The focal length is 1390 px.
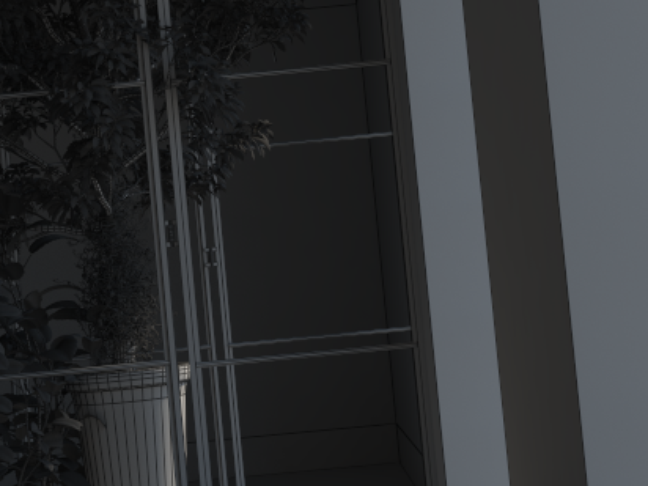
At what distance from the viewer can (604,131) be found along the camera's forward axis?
8.06 feet

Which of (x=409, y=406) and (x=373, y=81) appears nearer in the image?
(x=409, y=406)

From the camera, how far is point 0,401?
5694 mm

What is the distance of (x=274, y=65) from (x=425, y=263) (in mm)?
6532

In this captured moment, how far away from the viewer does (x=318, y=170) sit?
11430 millimetres

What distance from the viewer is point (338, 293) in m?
11.4

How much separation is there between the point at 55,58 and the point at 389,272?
432cm

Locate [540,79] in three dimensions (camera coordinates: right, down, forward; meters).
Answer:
(0.39, -0.29, 2.52)

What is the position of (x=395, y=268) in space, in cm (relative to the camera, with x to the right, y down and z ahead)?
(50, 18, 972)

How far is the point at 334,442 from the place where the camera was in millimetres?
11322

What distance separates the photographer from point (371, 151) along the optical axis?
11.2m

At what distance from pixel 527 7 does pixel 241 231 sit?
889 centimetres

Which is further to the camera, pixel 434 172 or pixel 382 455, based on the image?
pixel 382 455

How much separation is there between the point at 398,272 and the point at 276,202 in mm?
2219

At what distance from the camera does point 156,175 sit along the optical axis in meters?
5.54

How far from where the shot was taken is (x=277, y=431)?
446 inches

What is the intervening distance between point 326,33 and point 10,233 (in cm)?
533

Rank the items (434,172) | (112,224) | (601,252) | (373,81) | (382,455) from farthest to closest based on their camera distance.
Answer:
(382,455) → (373,81) → (112,224) → (434,172) → (601,252)

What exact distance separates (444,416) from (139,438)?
1.68 meters

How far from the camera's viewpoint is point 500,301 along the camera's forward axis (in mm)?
3274

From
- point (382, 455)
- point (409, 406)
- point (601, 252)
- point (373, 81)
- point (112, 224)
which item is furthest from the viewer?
point (382, 455)

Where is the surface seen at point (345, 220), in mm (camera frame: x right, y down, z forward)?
(173, -180, 11411)
